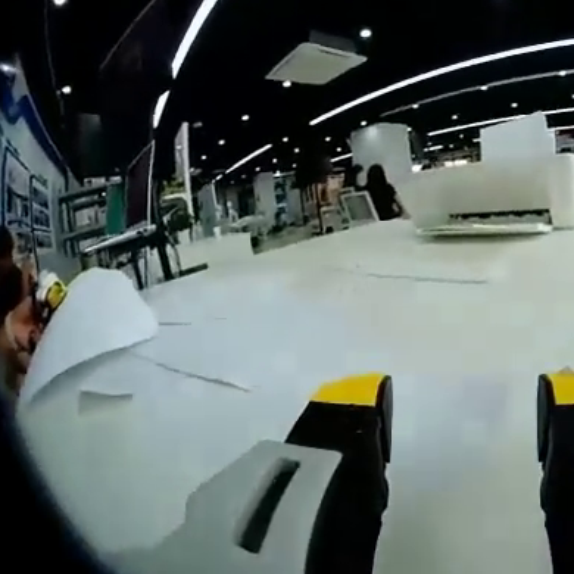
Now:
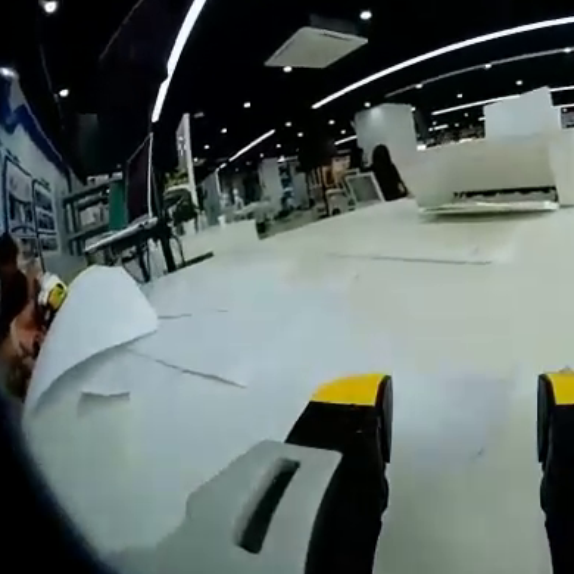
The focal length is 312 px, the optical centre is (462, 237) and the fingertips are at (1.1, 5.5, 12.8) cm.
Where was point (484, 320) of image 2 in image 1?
[480, 333]
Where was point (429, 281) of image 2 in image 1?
[425, 298]
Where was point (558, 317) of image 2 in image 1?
[550, 331]
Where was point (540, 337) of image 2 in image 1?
[534, 349]
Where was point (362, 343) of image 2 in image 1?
[361, 353]
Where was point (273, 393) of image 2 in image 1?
[273, 397]
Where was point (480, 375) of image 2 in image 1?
[478, 382]
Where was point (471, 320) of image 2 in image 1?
[467, 333]
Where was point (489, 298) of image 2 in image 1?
[484, 313]
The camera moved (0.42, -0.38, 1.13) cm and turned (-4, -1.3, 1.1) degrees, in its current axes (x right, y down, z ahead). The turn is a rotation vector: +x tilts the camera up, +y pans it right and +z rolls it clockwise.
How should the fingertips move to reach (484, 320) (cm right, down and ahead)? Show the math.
Match in image 1: (480, 333)
Lens distortion: too large to triangulate
Depth by eye ~ 21.2 cm
Right of the camera ~ 1.5 cm
Down from the camera ~ 5.8 cm
Offset = (right, down, depth) - fingertips = (1.5, 5.8, 21.2) - (1.1, 5.5, 12.8) = (0.4, 0.3, 8.4) cm
Would the fingertips close on that exact spot? no
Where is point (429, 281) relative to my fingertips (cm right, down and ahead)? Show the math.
Match in image 1: (425, 298)
Lens distortion: small
Corrected for the turn = (425, 298) rotated by (4, 1.3, -1.1) degrees = (433, 276)
Shift in y = 276 - 281 = -5 px, too small to triangulate
Depth by eye ~ 30.0 cm
Right of the camera ~ -3.3 cm
Down from the camera ~ 4.4 cm
Offset = (right, down, depth) - fingertips = (-3.3, 4.4, 30.0) - (1.1, 5.5, 12.8) = (-4.4, -1.1, 17.2) cm
Would the fingertips close on that exact spot? no
